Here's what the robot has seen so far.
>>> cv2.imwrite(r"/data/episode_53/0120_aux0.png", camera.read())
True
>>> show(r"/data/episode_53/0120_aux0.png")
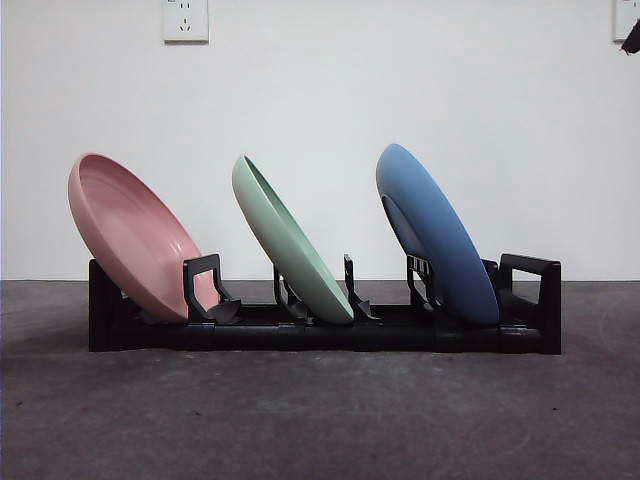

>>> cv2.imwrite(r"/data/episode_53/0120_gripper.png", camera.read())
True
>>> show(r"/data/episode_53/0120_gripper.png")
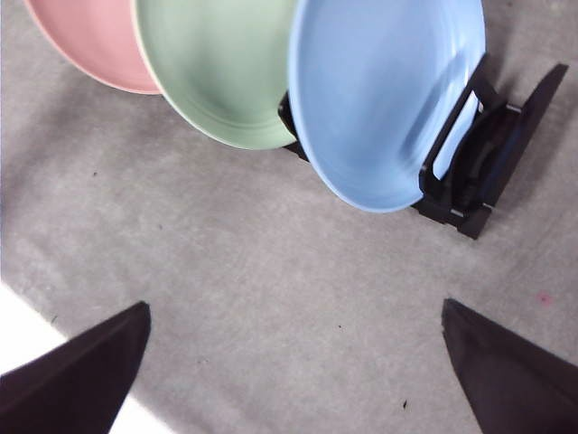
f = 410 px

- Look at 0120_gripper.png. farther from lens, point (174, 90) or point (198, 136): Point (198, 136).
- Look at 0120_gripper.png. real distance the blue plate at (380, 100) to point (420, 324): 7 inches.
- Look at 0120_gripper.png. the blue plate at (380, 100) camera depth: 12 inches.
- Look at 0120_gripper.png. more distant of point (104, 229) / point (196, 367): Point (104, 229).
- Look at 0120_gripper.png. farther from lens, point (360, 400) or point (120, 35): Point (120, 35).
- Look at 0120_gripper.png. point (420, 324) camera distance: 13 inches.
